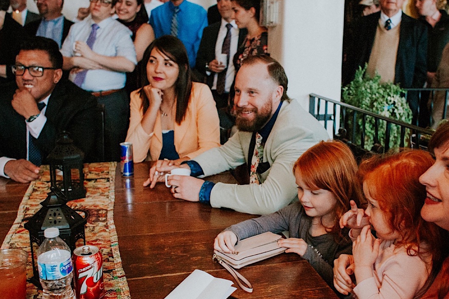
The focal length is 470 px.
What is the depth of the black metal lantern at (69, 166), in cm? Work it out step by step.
Edges: (64, 131), (68, 200)
Physical size ≈ 27.9 cm
Size in the image = √((68 − 64)² + (200 − 131)²) = 69 px
Distance from the camera = focal length × physical size / size in the image = 470 × 27.9 / 69 = 190.0 cm
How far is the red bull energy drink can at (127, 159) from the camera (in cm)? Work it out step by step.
Edges: (126, 141), (127, 176)
Physical size ≈ 17.0 cm
Size in the image = √((127 − 126)² + (176 − 141)²) = 35 px
Distance from the camera = focal length × physical size / size in the image = 470 × 17.0 / 35 = 228.3 cm
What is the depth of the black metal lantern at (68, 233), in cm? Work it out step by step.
Edges: (87, 212), (30, 281)
Physical size ≈ 23.3 cm
Size in the image = √((87 − 30)² + (281 − 212)²) = 89 px
Distance from the camera = focal length × physical size / size in the image = 470 × 23.3 / 89 = 123.0 cm
